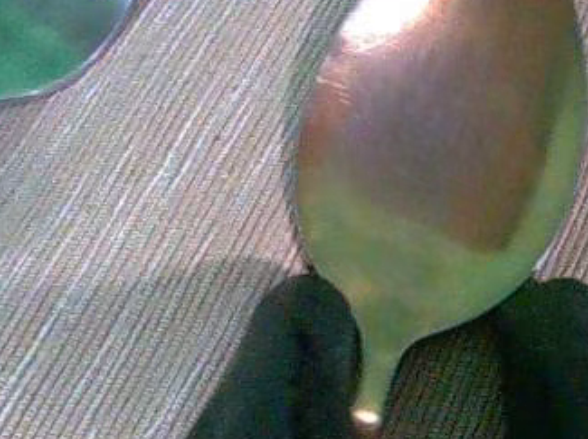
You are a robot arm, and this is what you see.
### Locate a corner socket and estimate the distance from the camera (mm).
corner socket not visible

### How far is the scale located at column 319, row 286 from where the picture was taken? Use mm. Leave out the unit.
not visible

